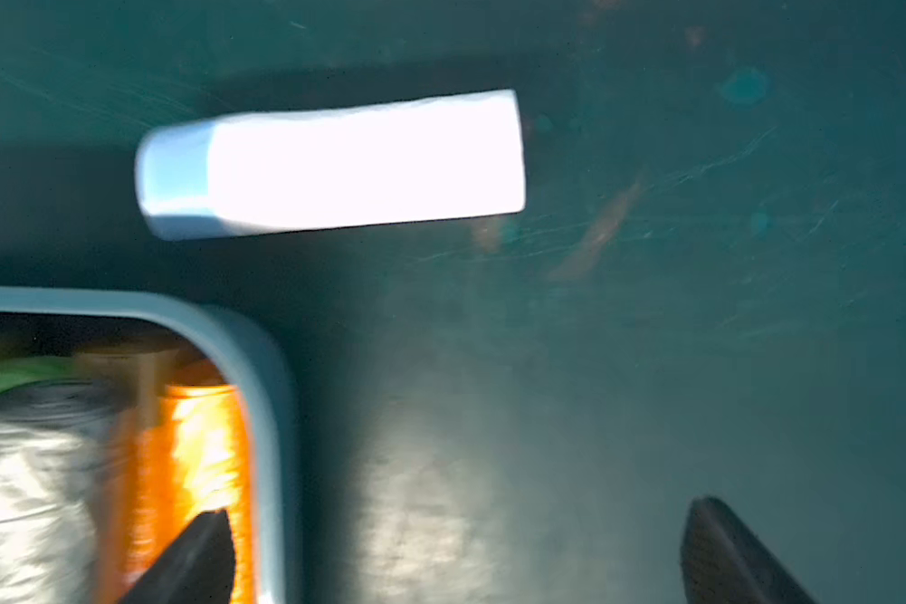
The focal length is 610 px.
- length (the pale blue-white roll near (429, 157)) (m): 0.149
- shallower of the pale grey roll near (31, 447) and the orange roll near (200, 406): pale grey roll
- the pale blue-white roll near (429, 157) camera depth (m): 0.231
